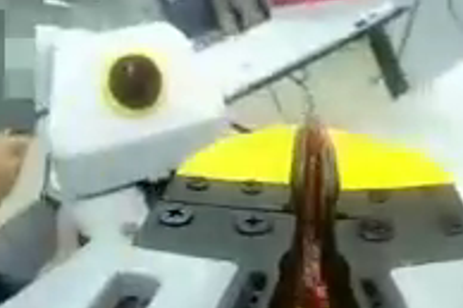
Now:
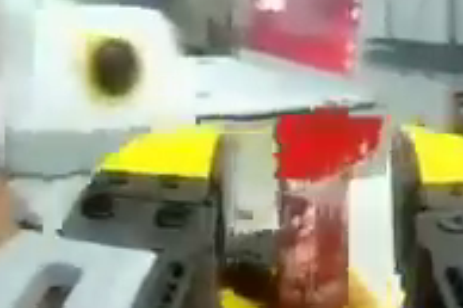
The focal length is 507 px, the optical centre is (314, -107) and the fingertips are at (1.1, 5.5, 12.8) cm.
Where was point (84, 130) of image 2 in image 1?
[122, 144]
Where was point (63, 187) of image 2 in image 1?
[115, 200]
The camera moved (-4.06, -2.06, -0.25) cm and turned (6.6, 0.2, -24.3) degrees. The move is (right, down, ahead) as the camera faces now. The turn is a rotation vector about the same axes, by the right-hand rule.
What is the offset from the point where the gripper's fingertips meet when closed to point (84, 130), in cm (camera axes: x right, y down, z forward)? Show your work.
Same point in image 1: (122, 144)
Lens distortion: too large to triangulate
Estimated depth ~ 15.3 cm
Right of the camera ~ -8.2 cm
Down from the camera ~ 8.5 cm
Offset = (right, down, depth) - fingertips = (-8.2, 8.5, 15.3) - (1.1, 5.5, 12.8) = (-9.3, 3.0, 2.5) cm
Between the fingers? no
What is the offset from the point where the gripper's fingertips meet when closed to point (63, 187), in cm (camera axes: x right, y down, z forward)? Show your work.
Same point in image 1: (115, 200)
Lens distortion: too large to triangulate
Estimated depth ~ 14.1 cm
Right of the camera ~ -8.9 cm
Down from the camera ~ 10.4 cm
Offset = (right, down, depth) - fingertips = (-8.9, 10.4, 14.1) - (1.1, 5.5, 12.8) = (-10.0, 4.9, 1.3) cm
Between the fingers? no
